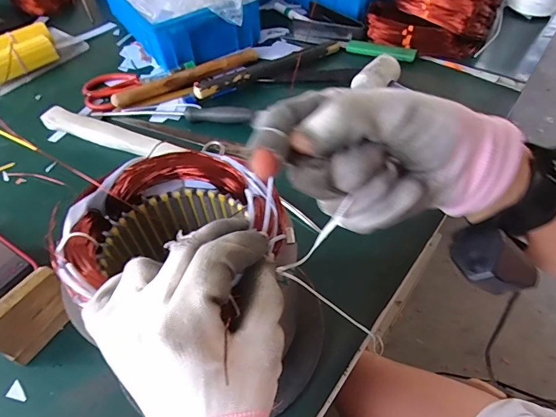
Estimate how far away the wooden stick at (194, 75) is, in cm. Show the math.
Edges: (112, 104), (258, 58)
Actual size ≈ 24.6 cm
Size in pixels = √((258 - 112)² + (104 - 58)²) = 153 px
Focal length ≈ 380 px
Depth = focal length × actual size / size in pixels = 380 × 24.6 / 153 = 61.1 cm
